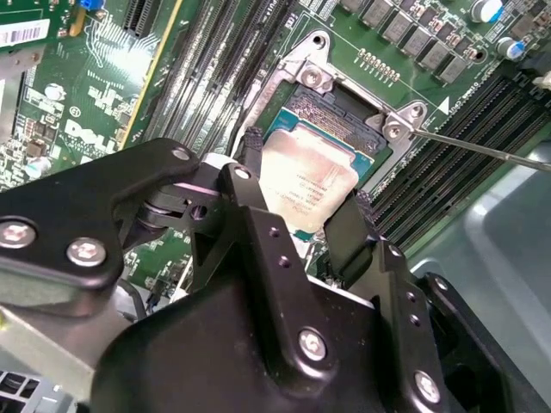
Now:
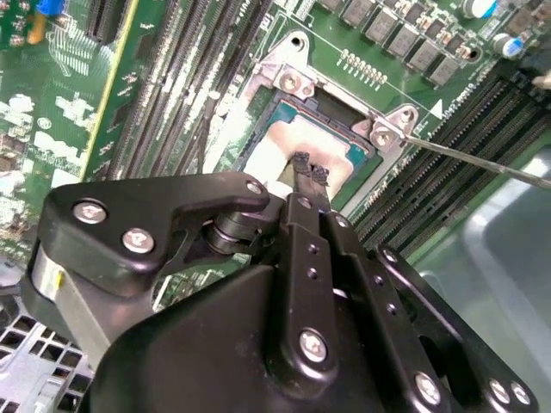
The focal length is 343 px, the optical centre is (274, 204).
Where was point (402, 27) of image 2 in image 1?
[416, 29]
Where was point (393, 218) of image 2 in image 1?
[400, 208]
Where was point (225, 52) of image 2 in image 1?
[252, 48]
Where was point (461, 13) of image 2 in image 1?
[470, 17]
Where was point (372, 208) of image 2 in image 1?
[380, 197]
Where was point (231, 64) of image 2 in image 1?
[256, 60]
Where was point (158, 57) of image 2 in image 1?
[189, 51]
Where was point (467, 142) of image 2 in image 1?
[471, 137]
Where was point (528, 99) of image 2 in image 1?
[528, 97]
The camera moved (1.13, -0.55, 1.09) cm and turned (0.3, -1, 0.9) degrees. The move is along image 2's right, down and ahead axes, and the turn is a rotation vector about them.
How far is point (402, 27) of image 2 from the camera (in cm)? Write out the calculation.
Same point in image 1: (416, 29)
Lens distortion: small
Corrected for the turn = (416, 29) rotated by (-0.3, 1, -0.9) degrees = (420, 28)
Disparity in x = 420 - 402 = 18 px
Pixels from centre = 420 - 274 = 146 px
Depth = (focal length * move right - pixels from centre * move ahead) / disparity = (343 * 1.13 - 146 * 1.09) / 18 = (387.59 - 159.14) / 18 = 228.45 / 18 = 12.7 cm
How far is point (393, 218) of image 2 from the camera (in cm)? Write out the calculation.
Same point in image 1: (400, 208)
Lens distortion: small
Corrected for the turn = (400, 208) rotated by (-0.3, 1, -0.9) degrees = (407, 208)
Disparity in x = 407 - 393 = 14 px
Pixels from centre = 407 - 274 = 133 px
Depth = (focal length * move right - pixels from centre * move ahead) / disparity = (343 * 1.13 - 133 * 1.09) / 14 = (387.59 - 144.97) / 14 = 242.62 / 14 = 17.3 cm
